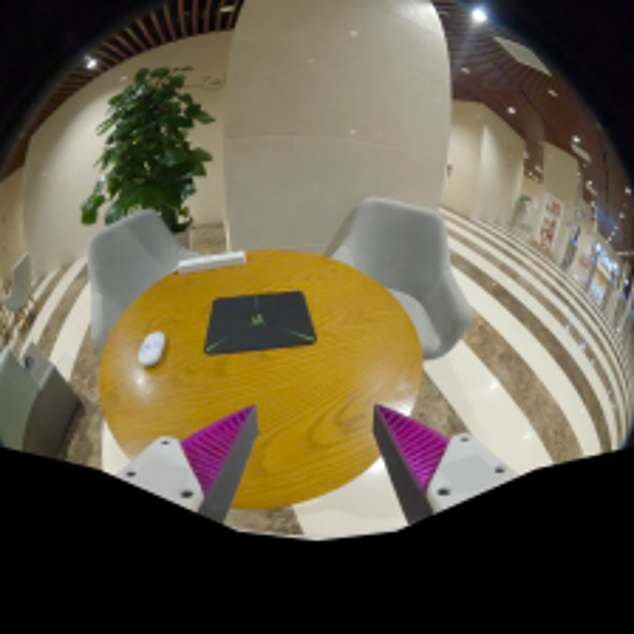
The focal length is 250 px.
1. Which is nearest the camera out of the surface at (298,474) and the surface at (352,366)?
surface at (298,474)
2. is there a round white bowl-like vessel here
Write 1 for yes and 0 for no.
0
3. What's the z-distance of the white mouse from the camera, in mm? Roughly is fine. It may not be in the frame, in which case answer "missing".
447
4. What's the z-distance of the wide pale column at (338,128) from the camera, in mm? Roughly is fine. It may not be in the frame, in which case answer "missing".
981
